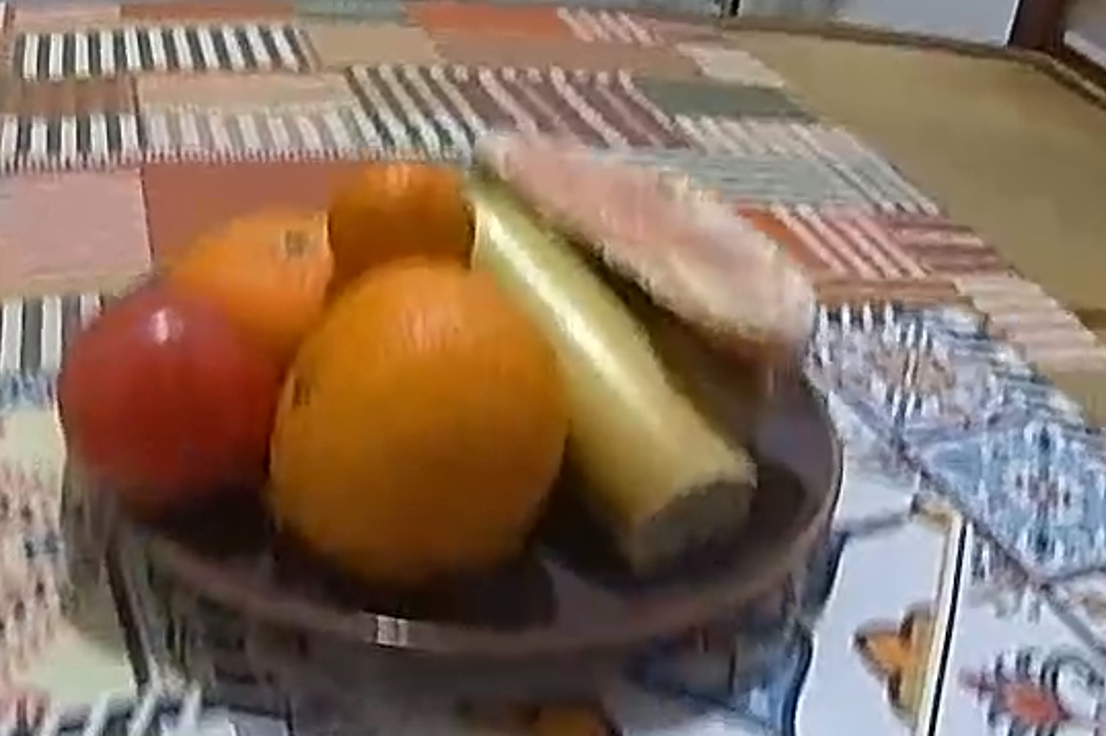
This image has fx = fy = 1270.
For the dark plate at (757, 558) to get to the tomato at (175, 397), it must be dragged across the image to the left.
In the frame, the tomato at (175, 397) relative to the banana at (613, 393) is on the left.
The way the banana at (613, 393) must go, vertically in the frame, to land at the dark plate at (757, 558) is down.
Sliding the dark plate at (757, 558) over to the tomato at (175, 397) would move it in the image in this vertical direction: up.
